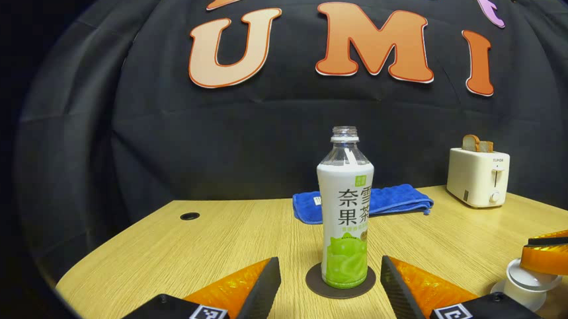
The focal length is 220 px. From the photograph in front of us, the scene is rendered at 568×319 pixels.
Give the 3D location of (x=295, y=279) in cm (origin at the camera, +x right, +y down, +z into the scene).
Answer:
(0.8, 17.7, 23.7)

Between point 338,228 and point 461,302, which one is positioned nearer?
point 461,302

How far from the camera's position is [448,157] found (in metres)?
0.527

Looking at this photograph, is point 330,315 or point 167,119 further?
point 167,119

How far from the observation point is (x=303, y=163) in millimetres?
583

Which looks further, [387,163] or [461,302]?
[387,163]

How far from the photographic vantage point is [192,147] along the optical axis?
0.599 m

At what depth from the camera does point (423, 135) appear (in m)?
0.526

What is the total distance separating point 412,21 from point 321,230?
0.747 m

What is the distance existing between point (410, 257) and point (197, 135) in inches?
24.32

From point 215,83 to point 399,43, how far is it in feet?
1.824

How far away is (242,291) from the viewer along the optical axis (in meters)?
0.094

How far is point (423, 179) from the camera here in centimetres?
56.6

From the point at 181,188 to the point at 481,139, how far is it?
99.0 cm

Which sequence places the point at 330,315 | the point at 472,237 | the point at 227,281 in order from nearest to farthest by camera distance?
the point at 227,281, the point at 330,315, the point at 472,237

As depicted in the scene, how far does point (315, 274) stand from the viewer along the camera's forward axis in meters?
0.237

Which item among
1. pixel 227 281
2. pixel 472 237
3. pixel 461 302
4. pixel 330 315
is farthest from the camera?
pixel 472 237

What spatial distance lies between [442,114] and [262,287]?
67.0 centimetres

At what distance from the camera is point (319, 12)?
19.50 inches

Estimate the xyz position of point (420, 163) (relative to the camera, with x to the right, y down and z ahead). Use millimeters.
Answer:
(416, 9, 550)

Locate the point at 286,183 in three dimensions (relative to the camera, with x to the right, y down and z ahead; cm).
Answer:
(0.7, 7.9, 60.1)

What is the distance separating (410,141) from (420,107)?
0.125 metres

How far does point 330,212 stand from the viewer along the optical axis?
193 mm
